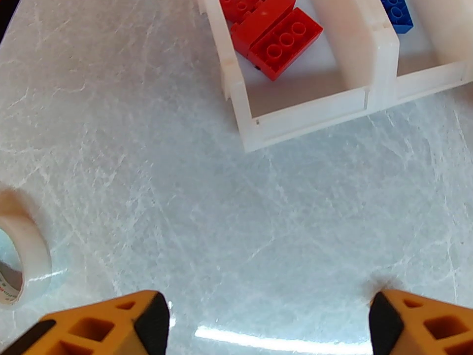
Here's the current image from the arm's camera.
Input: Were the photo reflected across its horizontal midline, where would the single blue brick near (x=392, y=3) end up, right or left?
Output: right
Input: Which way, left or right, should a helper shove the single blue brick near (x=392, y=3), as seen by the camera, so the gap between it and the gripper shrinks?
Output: left
